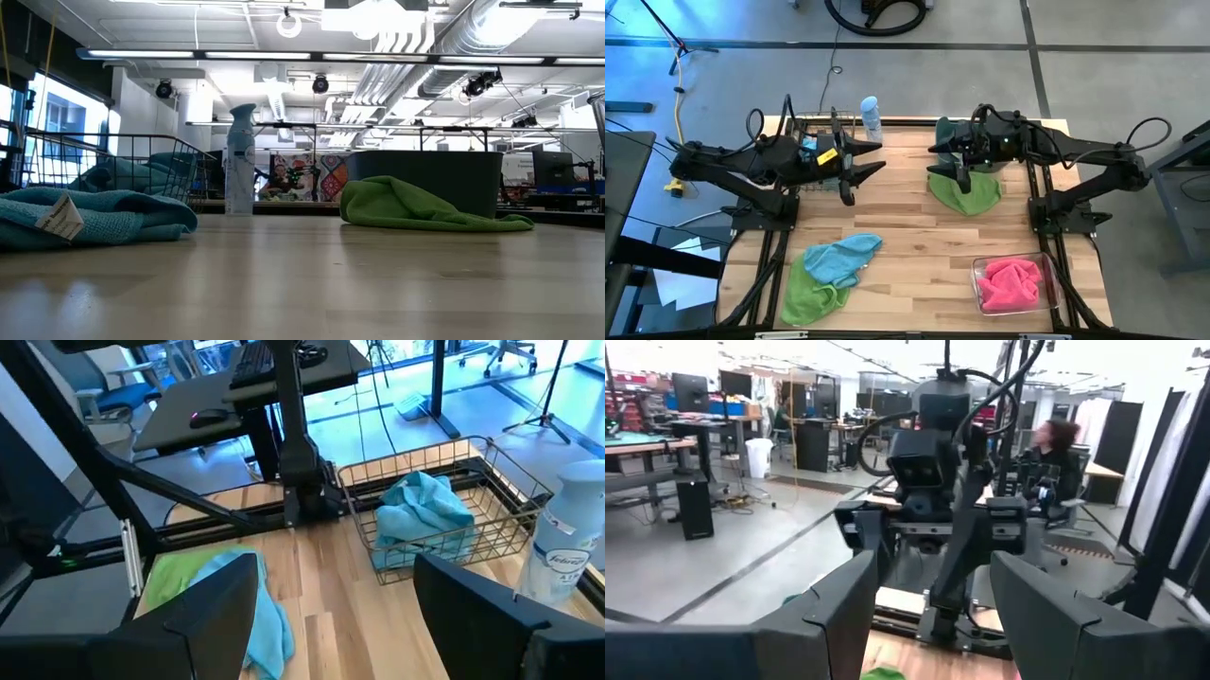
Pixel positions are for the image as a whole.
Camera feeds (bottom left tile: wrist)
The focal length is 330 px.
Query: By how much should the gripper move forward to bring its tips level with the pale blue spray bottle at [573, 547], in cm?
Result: 22.3 cm
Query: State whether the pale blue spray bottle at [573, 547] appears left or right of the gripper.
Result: Right
